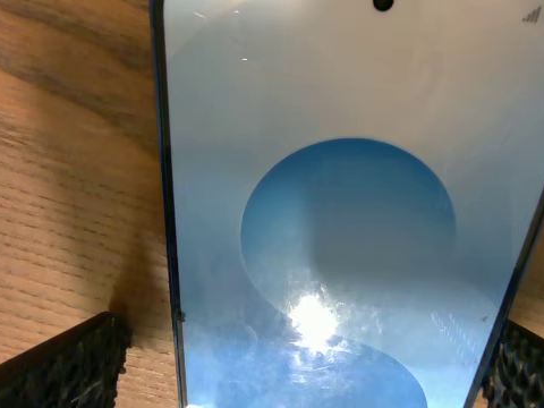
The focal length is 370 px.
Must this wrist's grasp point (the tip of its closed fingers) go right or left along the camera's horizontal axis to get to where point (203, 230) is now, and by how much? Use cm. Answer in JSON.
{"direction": "left", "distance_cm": 2.2}

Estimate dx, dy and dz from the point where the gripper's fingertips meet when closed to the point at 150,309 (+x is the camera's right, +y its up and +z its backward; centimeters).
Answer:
(-3.8, 0.7, -0.2)

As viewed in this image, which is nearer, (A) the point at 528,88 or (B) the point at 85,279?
(A) the point at 528,88

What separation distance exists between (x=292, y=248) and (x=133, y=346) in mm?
57

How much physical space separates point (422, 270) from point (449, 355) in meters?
0.026

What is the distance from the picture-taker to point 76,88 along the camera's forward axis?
0.249 feet

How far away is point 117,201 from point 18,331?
0.168 feet

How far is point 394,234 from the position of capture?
73 millimetres

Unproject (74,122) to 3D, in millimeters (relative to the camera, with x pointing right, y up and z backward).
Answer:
(-40, 17, -79)

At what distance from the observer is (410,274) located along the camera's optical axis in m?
0.077

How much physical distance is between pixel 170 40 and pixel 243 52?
0.041 ft

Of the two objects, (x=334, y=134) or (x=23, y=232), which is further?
(x=23, y=232)

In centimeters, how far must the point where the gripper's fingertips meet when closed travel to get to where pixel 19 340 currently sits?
7.6

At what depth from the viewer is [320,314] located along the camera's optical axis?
0.273 ft

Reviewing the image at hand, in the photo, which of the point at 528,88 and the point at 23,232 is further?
the point at 23,232

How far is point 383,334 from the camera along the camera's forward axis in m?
0.084

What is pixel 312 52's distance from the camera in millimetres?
61

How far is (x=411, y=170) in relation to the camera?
6.7cm

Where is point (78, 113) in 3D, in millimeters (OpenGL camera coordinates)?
(-39, 18, -78)

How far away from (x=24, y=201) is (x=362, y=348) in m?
0.085

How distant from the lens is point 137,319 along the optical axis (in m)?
0.098

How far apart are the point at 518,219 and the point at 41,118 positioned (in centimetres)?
9.9

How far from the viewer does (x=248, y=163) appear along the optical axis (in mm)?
71

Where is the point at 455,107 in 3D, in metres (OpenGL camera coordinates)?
(0.032, 0.017, -0.062)
